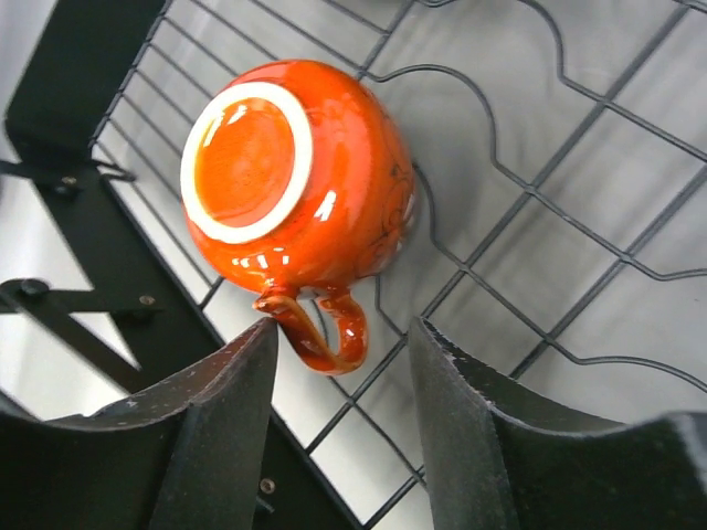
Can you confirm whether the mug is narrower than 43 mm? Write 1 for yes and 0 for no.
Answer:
0
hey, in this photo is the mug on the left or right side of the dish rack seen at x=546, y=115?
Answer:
Left
